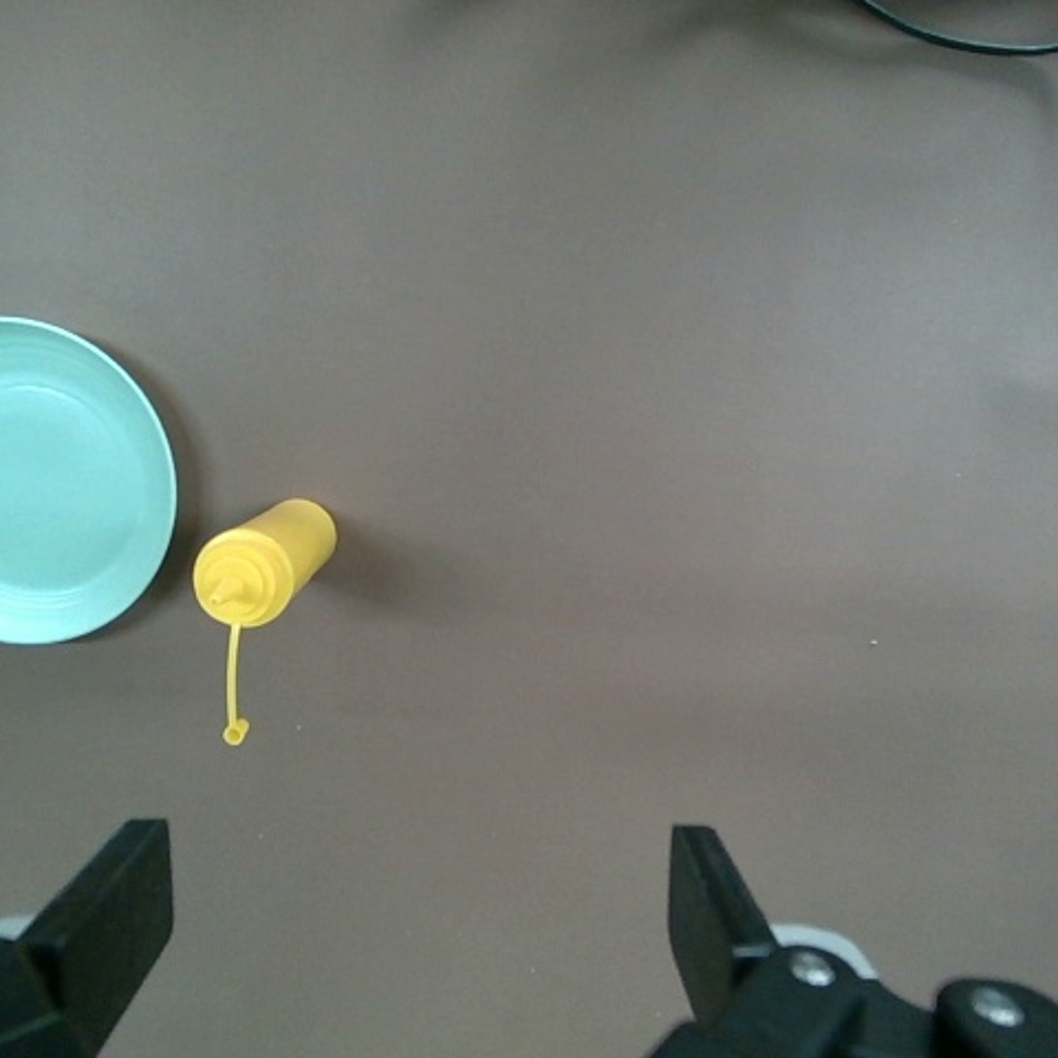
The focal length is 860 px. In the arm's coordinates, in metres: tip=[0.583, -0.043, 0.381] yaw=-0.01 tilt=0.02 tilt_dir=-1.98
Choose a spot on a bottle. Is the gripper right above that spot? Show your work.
Bottle: at (263, 565)
Going straight down, the gripper lands at: (466, 544)
Error right in the picture: about -0.090 m
Error up in the picture: about 0.014 m (measured in the arm's xy plane; from this camera angle, the point appears below the landing spot)
Picture right, in the arm's axes = (cos(yaw), sin(yaw)) = (cos(-0.01), sin(-0.01)) = (1.000, -0.010)
Picture up, in the arm's axes = (-sin(yaw), cos(yaw)) = (0.010, 1.000)
Move = error right * picture right + error up * picture up = -0.090 * (1.000, -0.010) + 0.014 * (0.010, 1.000) = (-0.090, 0.015) m
Goal = tip + move = (0.583, -0.043) + (-0.090, 0.015) = (0.493, -0.028) m
Length of the move = sqrt((-0.090)^2 + 0.015^2) = 0.091 m
Lined up (within 0.02 m)? 0.091 >= 0.02, so no
